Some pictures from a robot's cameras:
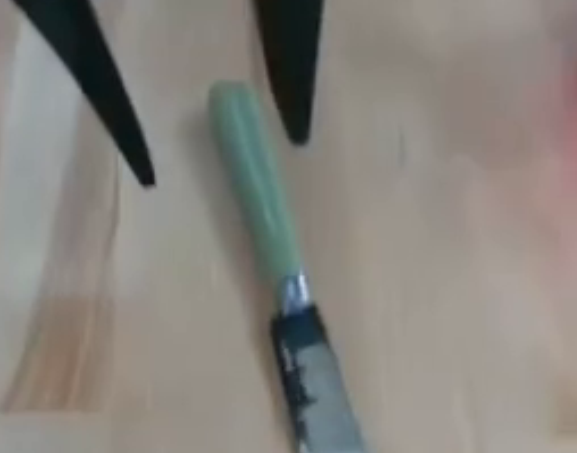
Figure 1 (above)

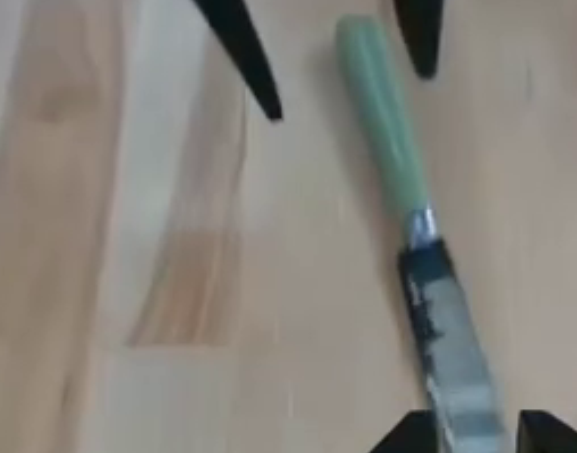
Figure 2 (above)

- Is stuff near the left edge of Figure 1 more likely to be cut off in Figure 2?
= no
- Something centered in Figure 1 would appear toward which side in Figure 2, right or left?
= right
